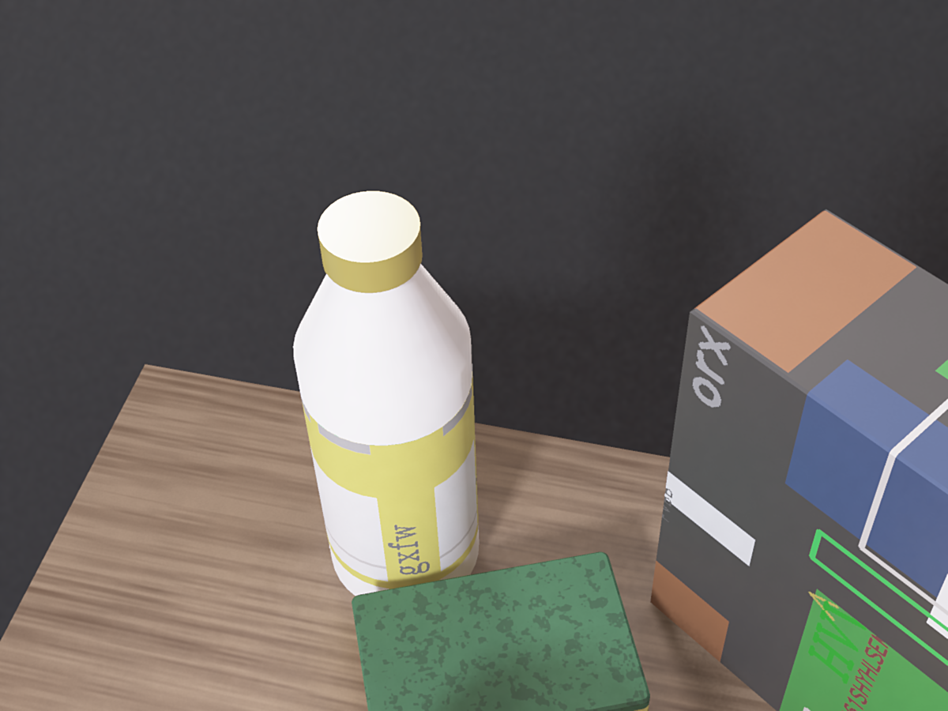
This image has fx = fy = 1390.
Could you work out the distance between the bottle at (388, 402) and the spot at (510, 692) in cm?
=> 11.1
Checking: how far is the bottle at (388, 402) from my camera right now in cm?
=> 42.7
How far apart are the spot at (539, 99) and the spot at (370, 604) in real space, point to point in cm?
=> 37.7
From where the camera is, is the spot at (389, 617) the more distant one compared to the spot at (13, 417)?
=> no
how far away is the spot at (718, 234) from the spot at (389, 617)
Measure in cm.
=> 48.1
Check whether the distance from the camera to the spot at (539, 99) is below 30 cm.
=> no
